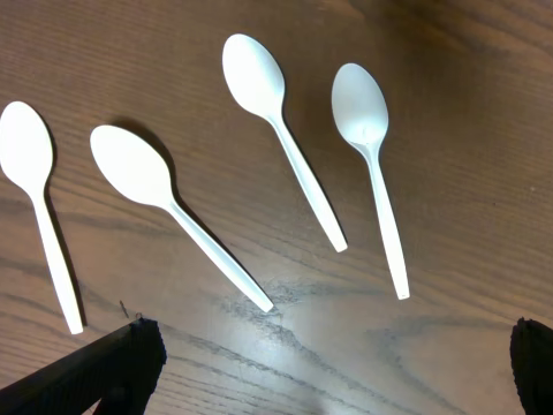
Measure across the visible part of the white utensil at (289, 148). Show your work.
True size ≈ 16.8 cm
Edge pixels: (232, 35), (340, 250)
Size in the image = √((340 - 232)² + (250 - 35)²) = 241 px
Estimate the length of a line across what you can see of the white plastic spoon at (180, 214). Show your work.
True size ≈ 17.5 cm
Edge pixels: (94, 128), (272, 306)
Size in the image = √((272 - 94)² + (306 - 128)²) = 252 px
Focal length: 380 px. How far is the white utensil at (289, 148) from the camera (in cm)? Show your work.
Depth = focal length × true size / size in the image = 380 × 16.8 / 241 = 26.5 cm
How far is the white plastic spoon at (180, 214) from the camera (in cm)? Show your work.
Depth = focal length × true size / size in the image = 380 × 17.5 / 252 = 26.4 cm
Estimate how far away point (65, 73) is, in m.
0.26
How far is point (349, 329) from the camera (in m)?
0.27
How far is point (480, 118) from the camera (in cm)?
26.3
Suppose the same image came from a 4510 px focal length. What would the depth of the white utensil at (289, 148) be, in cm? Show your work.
Depth = focal length × true size / size in the image = 4510 × 16.8 / 241 = 314.4 cm
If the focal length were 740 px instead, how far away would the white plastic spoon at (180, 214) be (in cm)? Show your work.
Depth = focal length × true size / size in the image = 740 × 17.5 / 252 = 51.4 cm
